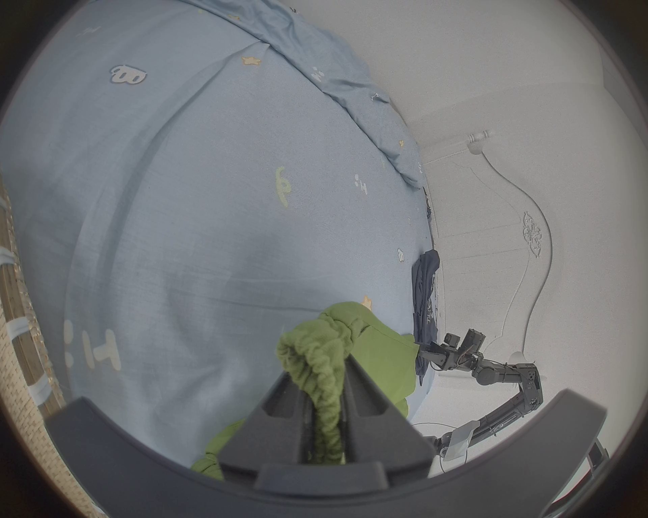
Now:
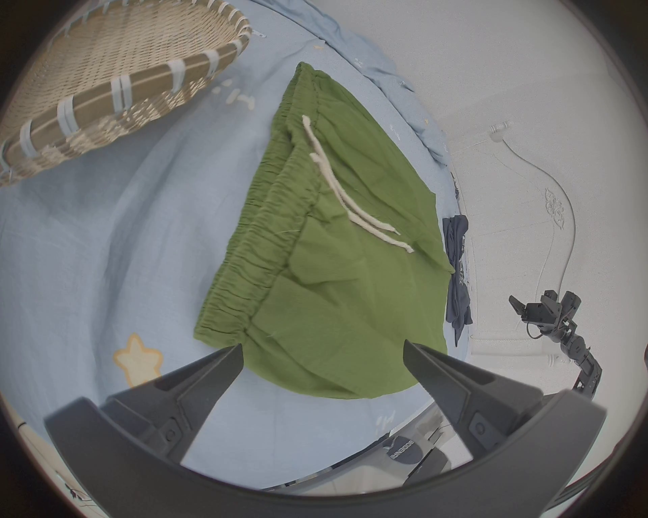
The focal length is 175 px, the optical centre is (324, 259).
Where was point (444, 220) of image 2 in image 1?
[414, 265]
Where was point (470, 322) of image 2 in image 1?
hidden
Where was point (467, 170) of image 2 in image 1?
[441, 184]
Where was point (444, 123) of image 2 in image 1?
[418, 126]
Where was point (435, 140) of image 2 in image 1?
[410, 163]
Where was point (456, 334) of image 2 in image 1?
[420, 376]
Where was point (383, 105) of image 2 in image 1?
[349, 138]
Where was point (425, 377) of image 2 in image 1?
on the gripper
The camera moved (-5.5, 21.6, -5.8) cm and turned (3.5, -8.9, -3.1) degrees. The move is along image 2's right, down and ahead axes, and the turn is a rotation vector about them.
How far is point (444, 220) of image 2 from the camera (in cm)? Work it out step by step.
Match in image 1: (414, 265)
Lens distortion: too large to triangulate
Estimated depth ≈ 53.7 cm
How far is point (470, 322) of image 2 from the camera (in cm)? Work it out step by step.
Match in image 1: hidden, so can't triangulate
Estimated depth ≈ 57.0 cm
